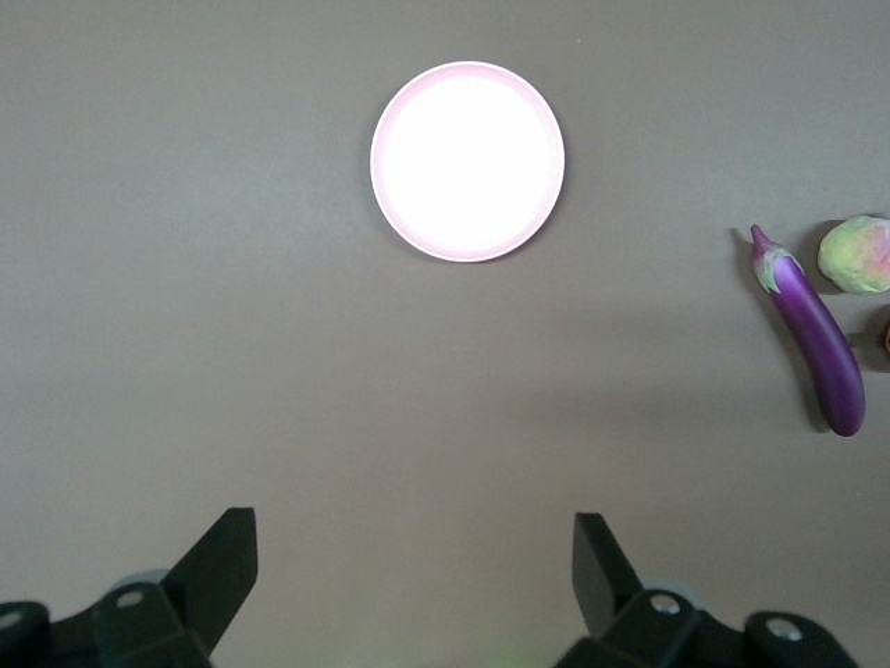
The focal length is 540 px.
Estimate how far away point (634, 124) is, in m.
0.559
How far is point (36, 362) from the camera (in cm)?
63.7
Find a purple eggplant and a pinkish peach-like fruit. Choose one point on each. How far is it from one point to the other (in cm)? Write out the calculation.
Purple eggplant: pixel (814, 334), depth ≈ 54.7 cm
Pinkish peach-like fruit: pixel (857, 255), depth ≈ 51.8 cm
Difference in the image plane ≈ 8.0 cm
Depth difference = 54.7 − 51.8 = 2.9 cm
Total distance = √(difference in the image plane² + depth difference²) = √(8.0² + 2.9²) = 8.5 cm
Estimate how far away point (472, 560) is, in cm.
64.7
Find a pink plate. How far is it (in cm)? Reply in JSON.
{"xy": [467, 160], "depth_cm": 56.6}
